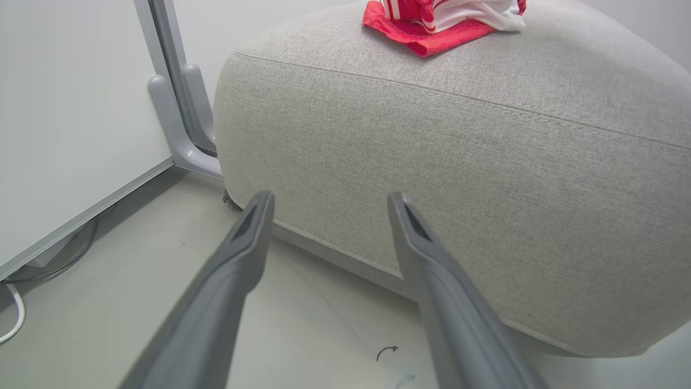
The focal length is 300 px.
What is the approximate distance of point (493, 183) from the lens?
0.245 m

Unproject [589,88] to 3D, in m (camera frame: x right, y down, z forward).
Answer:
(0.194, -0.084, 0.228)

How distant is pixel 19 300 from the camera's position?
0.423m

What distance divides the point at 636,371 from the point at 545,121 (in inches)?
16.64

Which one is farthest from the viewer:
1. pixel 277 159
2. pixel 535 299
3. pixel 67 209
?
pixel 67 209

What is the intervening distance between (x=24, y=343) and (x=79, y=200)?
213mm

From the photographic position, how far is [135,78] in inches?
18.99

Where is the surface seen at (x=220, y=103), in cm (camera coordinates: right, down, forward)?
(-15.8, -11.6, 36.6)

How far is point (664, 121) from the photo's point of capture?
0.207 metres

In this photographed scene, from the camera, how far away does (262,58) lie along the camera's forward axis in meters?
0.323

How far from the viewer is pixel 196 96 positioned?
0.604m

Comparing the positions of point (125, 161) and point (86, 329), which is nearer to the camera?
point (86, 329)

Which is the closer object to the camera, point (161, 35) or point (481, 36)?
point (481, 36)

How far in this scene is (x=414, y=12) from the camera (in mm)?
277

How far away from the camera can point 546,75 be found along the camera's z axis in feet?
0.787

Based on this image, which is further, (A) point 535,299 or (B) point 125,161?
(B) point 125,161

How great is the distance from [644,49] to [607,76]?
0.127m

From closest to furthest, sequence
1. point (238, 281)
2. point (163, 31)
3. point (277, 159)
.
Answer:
point (238, 281) → point (277, 159) → point (163, 31)

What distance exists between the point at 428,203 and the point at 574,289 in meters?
0.142

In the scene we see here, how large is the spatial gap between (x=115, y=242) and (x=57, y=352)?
0.640ft

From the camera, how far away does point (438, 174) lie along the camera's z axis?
0.262 metres

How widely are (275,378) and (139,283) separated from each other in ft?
0.898

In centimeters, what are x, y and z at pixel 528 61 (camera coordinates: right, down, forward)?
(16.0, -11.6, 25.2)
